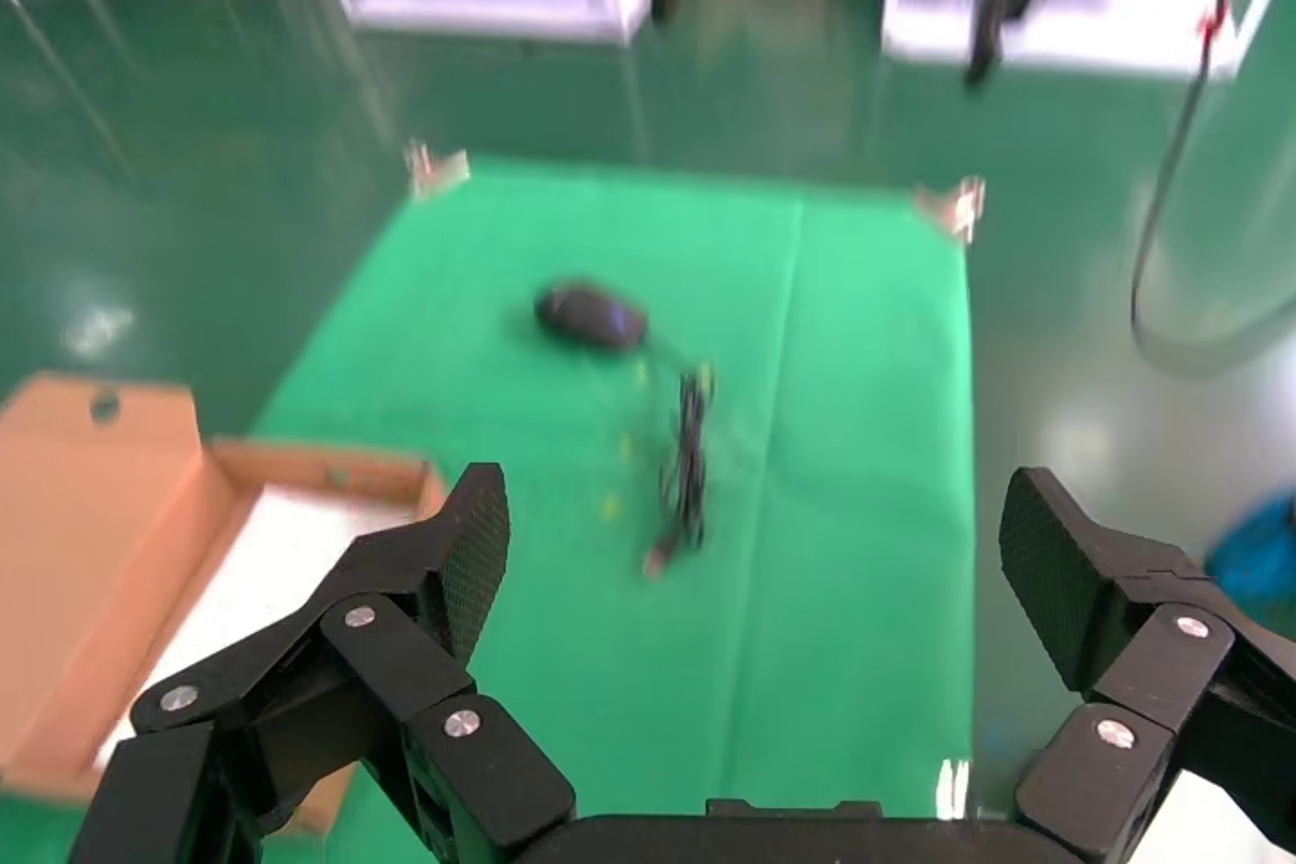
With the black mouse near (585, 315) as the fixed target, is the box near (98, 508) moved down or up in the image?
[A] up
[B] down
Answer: A
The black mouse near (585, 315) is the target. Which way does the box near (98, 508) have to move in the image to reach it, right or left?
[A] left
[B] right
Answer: B
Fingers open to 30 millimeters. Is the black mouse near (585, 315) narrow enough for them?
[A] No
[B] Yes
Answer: A
